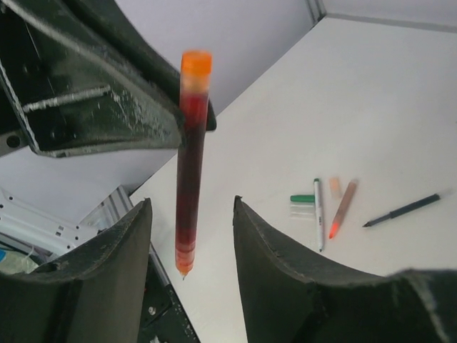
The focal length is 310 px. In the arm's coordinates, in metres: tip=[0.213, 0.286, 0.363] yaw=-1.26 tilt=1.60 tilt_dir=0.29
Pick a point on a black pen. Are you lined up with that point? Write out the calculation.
Black pen: at (433, 198)
Where the gripper would land if it went straight down: (192, 206)
Error right in the image ≈ 0.162 m
Error up in the image ≈ 0.160 m
Image right, in the arm's axes = (cos(yaw), sin(yaw)) = (cos(-1.26), sin(-1.26)) = (0.306, -0.952)
Image up, in the arm's axes = (-sin(yaw), cos(yaw)) = (0.952, 0.306)
Move = error right × image right + error up × image up = 0.162 × (0.306, -0.952) + 0.160 × (0.952, 0.306) = (0.202, -0.105) m
Goal = tip + move = (0.213, 0.286) + (0.202, -0.105) = (0.415, 0.181) m
Distance to move = √(0.202² + (-0.105)²) = 0.228 m
Lined up (within 0.02 m)? 0.228 ≥ 0.02, so no
